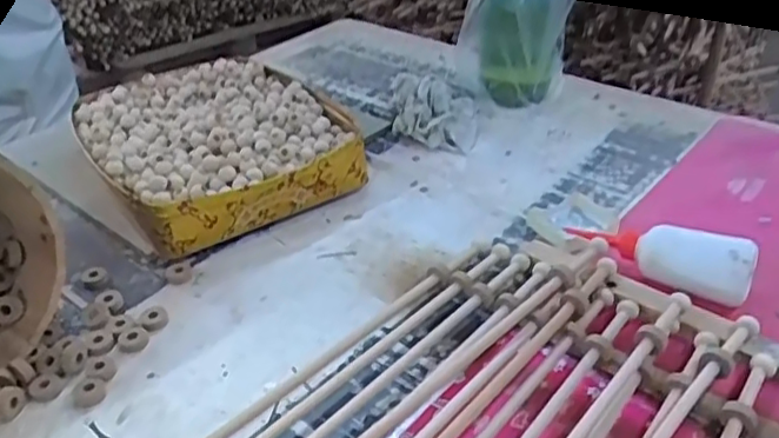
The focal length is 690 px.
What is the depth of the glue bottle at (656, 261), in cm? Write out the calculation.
Edge pixels: (564, 229), (757, 263)
Physical size: about 19.3 cm
Size in the image = sqrt((757 - 564)^2 + (263 - 229)^2) = 196 px
Depth = focal length * physical size / size in the image = 690 * 19.3 / 196 = 67.9 cm
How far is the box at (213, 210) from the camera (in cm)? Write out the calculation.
Edge pixels: (88, 161), (363, 139)
Physical size: about 35.4 cm
Size in the image = sqrt((363 - 88)^2 + (161 - 139)^2) = 276 px
Depth = focal length * physical size / size in the image = 690 * 35.4 / 276 = 88.5 cm
